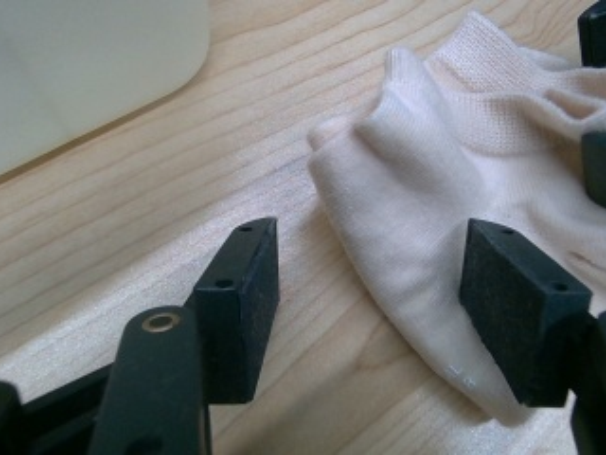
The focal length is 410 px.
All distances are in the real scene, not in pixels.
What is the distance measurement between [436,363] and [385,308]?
17mm

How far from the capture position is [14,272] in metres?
0.106

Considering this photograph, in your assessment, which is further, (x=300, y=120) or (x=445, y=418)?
(x=300, y=120)

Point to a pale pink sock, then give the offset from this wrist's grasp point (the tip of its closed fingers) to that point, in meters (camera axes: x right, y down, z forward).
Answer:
(461, 190), offset (0.018, -0.016, -0.021)

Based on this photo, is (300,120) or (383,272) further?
(300,120)

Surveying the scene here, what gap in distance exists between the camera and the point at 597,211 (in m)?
0.091

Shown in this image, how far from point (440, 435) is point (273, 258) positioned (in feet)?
0.200

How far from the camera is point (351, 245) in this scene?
0.298 ft

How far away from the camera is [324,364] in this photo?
0.341ft

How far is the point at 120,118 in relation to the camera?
12.8 cm

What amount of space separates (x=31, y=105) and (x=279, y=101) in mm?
68

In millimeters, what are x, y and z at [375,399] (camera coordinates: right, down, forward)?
(18, 43, 101)

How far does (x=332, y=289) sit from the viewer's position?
4.42 inches

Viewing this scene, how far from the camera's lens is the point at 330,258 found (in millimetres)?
116

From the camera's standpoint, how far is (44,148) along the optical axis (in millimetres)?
116

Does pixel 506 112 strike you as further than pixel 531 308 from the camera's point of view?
Yes

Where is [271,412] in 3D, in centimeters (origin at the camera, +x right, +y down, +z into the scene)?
(-0.7, 4.4, 9.8)

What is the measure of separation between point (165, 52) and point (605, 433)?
12.8 centimetres
